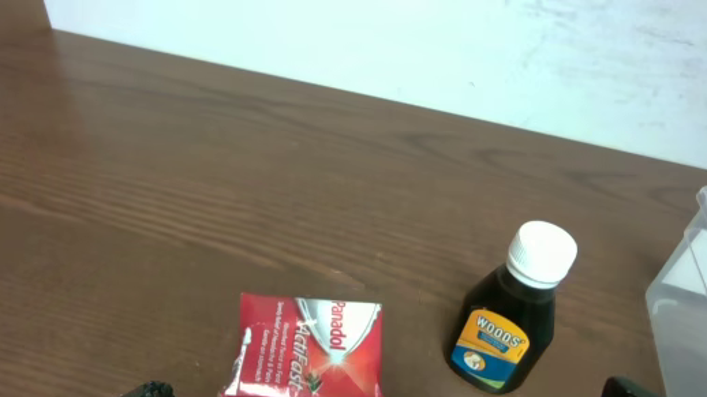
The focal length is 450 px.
[request] The white cap at (542, 253) or the red box at (306, 373): which is more compact in the real world?
A) the white cap B) the red box
[reply] A
[request] To put the white cap at (542, 253) at the small dark brown bottle at (502, 336), which way in the frame must it move? Pick up or down.
A) down B) up
[reply] A
[request] Is a gripper opening of 0.06 m wide enough to fit around the small dark brown bottle at (502, 336)?
A) No B) Yes
[reply] B
[request] Which way along the image's horizontal axis does the red box at (306, 373) need to go to meet the white cap at (542, 253)? Pick left or right.
A) left B) right
[reply] B
